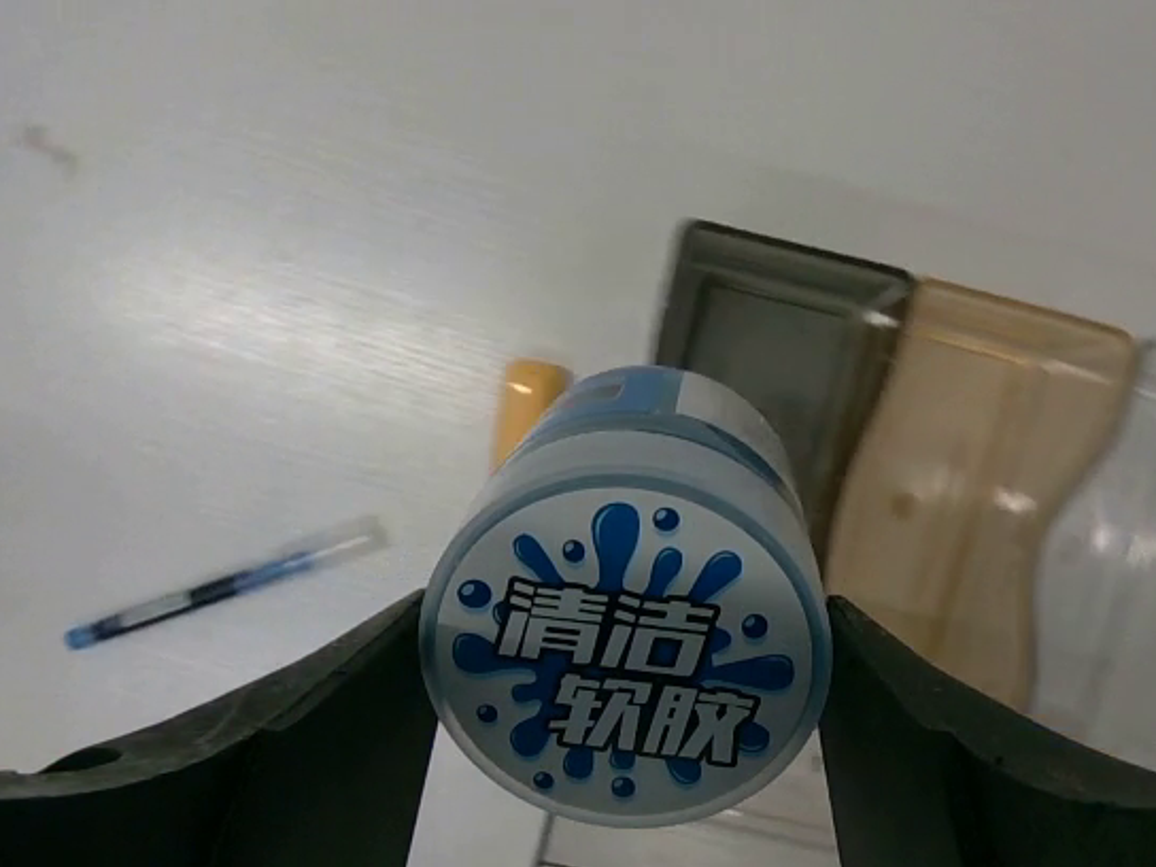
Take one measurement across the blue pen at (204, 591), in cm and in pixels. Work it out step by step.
True size ≈ 14.4 cm
Edge pixels: (67, 641), (381, 528)
Size in pixels = sqrt((381 - 67)^2 + (641 - 528)^2) = 334 px
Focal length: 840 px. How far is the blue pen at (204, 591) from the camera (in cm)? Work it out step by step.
Depth = focal length * true size / size in pixels = 840 * 14.4 / 334 = 36.2 cm
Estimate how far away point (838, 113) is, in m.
0.331
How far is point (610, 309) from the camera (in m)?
0.341
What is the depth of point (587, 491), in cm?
11.4
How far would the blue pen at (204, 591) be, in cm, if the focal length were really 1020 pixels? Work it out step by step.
Depth = focal length * true size / size in pixels = 1020 * 14.4 / 334 = 44.0 cm
